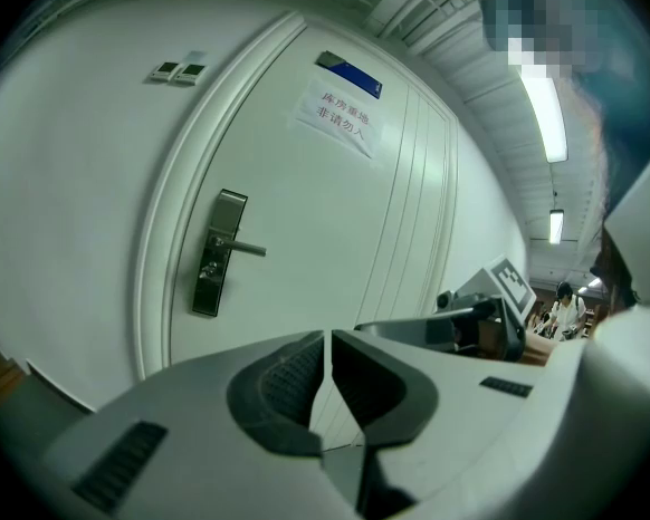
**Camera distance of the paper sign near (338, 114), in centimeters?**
45.5 cm.

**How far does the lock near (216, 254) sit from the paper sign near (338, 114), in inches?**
23.0 in.

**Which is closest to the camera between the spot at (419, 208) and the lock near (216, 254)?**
The lock near (216, 254).

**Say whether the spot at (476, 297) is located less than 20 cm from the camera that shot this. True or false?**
True.

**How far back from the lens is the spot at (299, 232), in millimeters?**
462 mm.

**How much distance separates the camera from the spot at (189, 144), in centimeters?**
31.0 cm.

